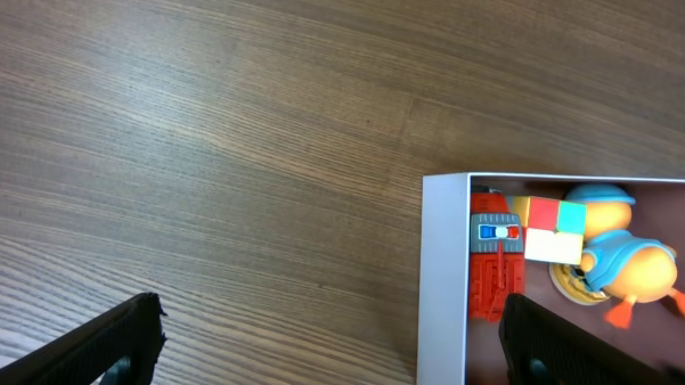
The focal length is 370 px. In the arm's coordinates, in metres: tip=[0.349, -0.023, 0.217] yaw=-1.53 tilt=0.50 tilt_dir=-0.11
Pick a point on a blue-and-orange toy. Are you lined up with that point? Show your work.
Blue-and-orange toy: pixel (627, 267)
Going straight down, the gripper lands at: (311, 230)
Gap right in the picture ≈ 0.239 m
Gap up in the picture ≈ -0.023 m
Picture right, in the arm's axes = (cos(yaw), sin(yaw)) = (cos(-1.53), sin(-1.53)) = (0.041, -0.999)
Picture up, in the arm's axes = (-sin(yaw), cos(yaw)) = (0.999, 0.041)
Move = gap right * picture right + gap up * picture up = 0.239 * (0.041, -0.999) + (-0.023) * (0.999, 0.041) = (-0.013, -0.240) m
Target = tip + move = (0.349, -0.023) + (-0.013, -0.240) = (0.336, -0.263) m
Length of the move = sqrt((-0.013)^2 + (-0.240)^2) = 0.240 m
Lined up (within 0.02 m)? 0.240 >= 0.02, so no
